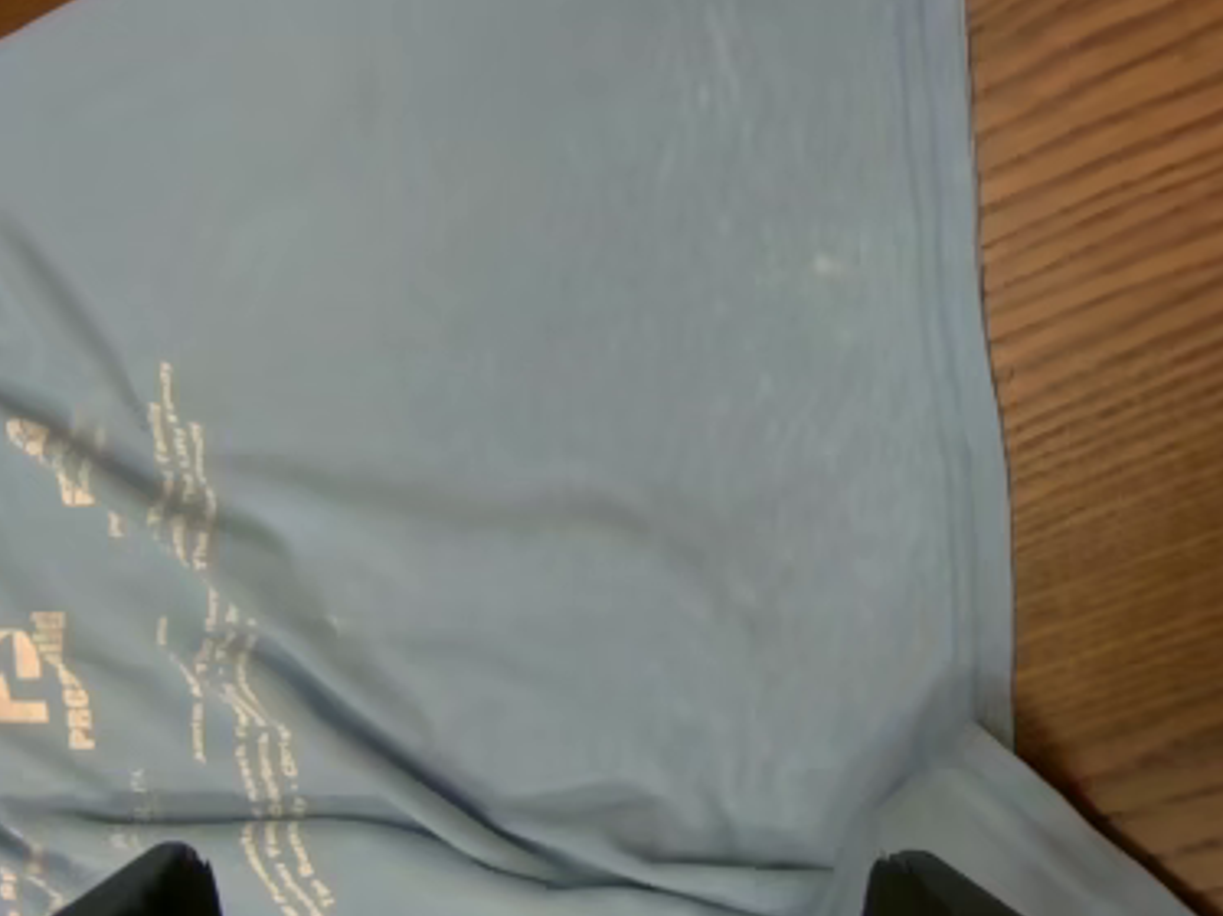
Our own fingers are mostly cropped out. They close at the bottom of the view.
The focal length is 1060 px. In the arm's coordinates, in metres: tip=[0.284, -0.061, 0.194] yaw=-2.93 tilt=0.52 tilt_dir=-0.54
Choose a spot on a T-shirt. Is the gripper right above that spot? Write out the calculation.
T-shirt: at (279, 456)
Spot straight below the gripper: (834, 589)
Error right in the picture ≈ -0.180 m
Error up in the picture ≈ 0.033 m
Picture right, in the arm's axes = (cos(yaw), sin(yaw)) = (cos(-2.93), sin(-2.93)) = (-0.978, -0.210)
Picture up, in the arm's axes = (-sin(yaw), cos(yaw)) = (0.210, -0.978)
Move = error right · picture right + error up · picture up = -0.180 · (-0.978, -0.210) + 0.033 · (0.210, -0.978) = (0.183, 0.006) m
Target = tip + move = (0.284, -0.061) + (0.183, 0.006) = (0.467, -0.055) m
Length of the move = √(0.183² + 0.006²) = 0.183 m
Lined up (within 0.02 m)? 0.183 ≥ 0.02, so no
